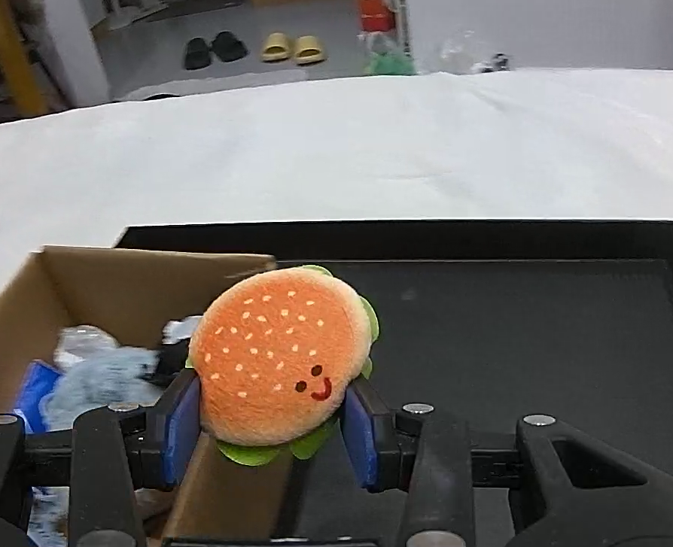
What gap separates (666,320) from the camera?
310 mm

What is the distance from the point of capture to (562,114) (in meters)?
0.527

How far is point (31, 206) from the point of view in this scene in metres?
0.541

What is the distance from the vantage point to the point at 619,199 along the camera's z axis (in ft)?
1.372

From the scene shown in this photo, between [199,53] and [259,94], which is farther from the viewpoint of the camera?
[199,53]

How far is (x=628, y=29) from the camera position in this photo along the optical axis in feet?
4.346

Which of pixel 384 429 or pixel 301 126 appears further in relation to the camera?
pixel 301 126

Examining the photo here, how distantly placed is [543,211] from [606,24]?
1258mm

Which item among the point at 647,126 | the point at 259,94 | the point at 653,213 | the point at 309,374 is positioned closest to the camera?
the point at 309,374

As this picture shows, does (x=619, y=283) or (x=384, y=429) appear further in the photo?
(x=619, y=283)

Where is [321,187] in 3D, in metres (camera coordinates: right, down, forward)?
(-0.013, -0.075, 0.492)

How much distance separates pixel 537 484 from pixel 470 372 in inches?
9.56

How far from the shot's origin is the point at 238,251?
1.320 ft

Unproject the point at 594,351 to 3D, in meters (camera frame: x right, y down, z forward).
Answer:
(0.153, 0.047, 0.307)

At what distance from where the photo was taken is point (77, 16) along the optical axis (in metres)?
1.645

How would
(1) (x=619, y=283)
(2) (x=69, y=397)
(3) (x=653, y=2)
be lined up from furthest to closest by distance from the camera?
(3) (x=653, y=2), (1) (x=619, y=283), (2) (x=69, y=397)

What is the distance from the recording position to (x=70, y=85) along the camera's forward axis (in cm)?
165.3

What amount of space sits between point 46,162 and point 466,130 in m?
0.491

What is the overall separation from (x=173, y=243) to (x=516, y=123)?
0.350 m

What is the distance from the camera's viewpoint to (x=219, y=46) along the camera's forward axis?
199.5 cm

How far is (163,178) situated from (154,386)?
1.138 ft

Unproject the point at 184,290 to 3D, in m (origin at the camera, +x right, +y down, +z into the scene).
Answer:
(-0.077, 0.009, 0.281)

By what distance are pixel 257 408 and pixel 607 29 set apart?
5.285 feet
